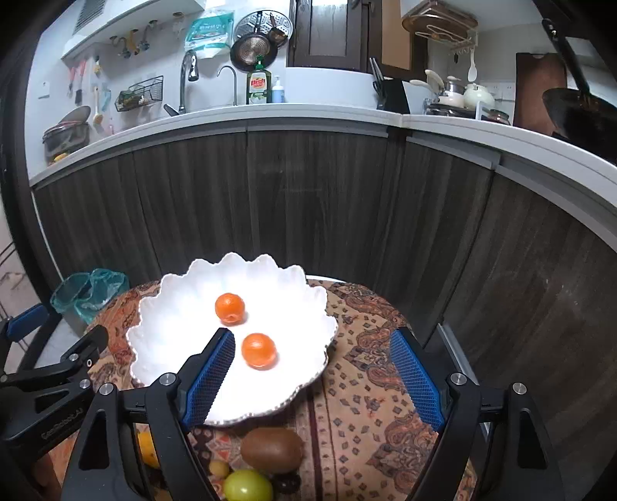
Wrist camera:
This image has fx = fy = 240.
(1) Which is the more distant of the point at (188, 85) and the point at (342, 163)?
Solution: point at (188, 85)
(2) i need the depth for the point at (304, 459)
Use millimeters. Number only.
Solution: 196
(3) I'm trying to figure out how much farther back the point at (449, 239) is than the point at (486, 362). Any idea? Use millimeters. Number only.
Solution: 121
